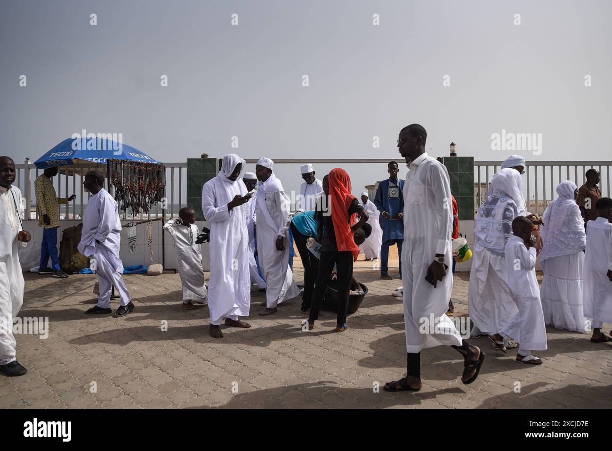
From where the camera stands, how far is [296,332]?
496cm

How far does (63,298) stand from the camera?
22.5 feet

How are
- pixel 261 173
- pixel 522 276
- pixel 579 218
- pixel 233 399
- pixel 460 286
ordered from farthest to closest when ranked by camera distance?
pixel 460 286 > pixel 261 173 > pixel 579 218 > pixel 522 276 > pixel 233 399

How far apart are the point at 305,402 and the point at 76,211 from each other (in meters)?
8.93

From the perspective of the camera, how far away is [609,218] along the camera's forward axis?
455 cm

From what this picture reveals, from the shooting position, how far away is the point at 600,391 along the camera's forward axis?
10.6 ft

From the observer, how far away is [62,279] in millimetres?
8555

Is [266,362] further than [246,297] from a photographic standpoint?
No

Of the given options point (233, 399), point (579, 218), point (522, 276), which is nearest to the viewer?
point (233, 399)

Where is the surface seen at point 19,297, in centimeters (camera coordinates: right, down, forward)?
(-282, 71, 396)

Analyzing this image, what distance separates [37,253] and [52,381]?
7.31 m

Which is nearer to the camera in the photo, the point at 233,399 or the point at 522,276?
the point at 233,399

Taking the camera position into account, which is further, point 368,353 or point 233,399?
point 368,353

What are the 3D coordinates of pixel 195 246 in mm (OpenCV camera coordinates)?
(-1729, 332, 6324)

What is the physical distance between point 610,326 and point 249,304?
4641 millimetres

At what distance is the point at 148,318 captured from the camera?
18.4 feet

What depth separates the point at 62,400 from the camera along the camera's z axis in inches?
125

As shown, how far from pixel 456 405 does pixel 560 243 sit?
2.99 metres

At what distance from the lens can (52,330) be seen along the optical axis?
16.6 feet

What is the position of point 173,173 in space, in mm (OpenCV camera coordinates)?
(-3195, -1244, 9703)

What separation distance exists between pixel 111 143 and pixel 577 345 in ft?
28.6

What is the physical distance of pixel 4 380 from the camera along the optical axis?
356cm

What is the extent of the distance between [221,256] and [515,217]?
330 cm
